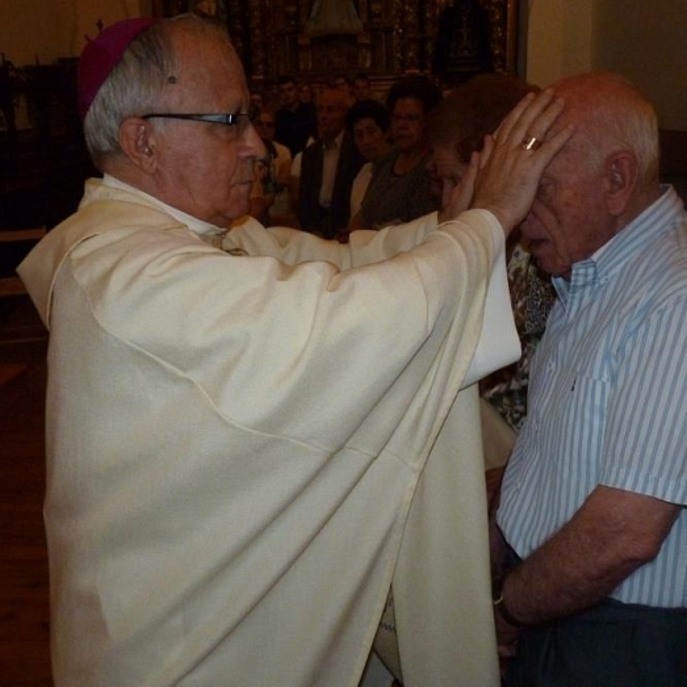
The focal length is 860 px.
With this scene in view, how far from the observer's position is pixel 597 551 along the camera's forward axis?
1.35m

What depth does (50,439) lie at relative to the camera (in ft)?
5.01

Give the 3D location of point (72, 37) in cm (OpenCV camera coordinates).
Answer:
(-318, -360, 1023)

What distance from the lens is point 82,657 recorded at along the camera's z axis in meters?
1.53

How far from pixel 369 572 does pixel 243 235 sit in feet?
3.17

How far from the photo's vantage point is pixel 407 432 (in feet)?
4.73

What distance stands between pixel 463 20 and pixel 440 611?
9.08 meters

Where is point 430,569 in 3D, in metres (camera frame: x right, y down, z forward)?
(0.16, 0.42, 1.58)

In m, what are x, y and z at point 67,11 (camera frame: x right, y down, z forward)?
(-3.17, -3.82, 10.00)

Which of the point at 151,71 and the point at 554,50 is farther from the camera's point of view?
the point at 554,50

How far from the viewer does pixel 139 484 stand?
141 cm

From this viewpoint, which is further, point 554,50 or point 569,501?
point 554,50

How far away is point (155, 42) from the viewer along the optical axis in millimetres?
1519

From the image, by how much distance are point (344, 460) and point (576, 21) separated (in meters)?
7.49

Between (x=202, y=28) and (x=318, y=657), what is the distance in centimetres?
113

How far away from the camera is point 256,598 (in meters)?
1.42

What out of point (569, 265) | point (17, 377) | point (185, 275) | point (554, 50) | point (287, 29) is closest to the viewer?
point (185, 275)

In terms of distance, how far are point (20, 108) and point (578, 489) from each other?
9.44 meters

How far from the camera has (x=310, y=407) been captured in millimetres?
1323

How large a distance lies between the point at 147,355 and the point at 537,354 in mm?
825

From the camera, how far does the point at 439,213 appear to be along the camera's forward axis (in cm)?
201

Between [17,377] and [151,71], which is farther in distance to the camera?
[17,377]

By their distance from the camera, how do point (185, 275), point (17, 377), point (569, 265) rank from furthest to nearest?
1. point (17, 377)
2. point (569, 265)
3. point (185, 275)
